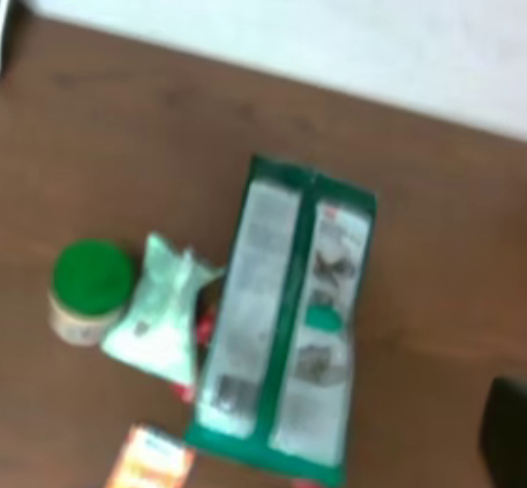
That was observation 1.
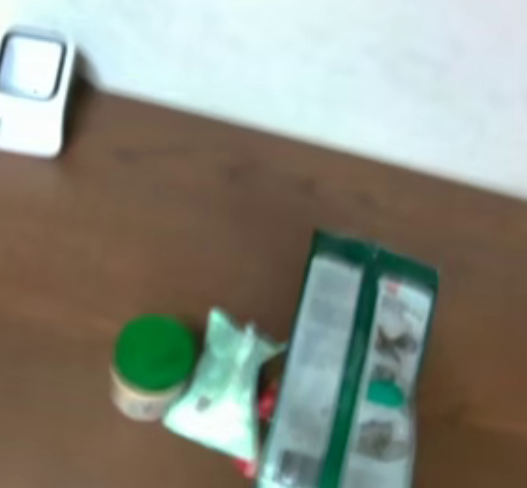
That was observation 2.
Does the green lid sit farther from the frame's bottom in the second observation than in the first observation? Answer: no
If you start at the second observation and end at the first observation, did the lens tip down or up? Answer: down
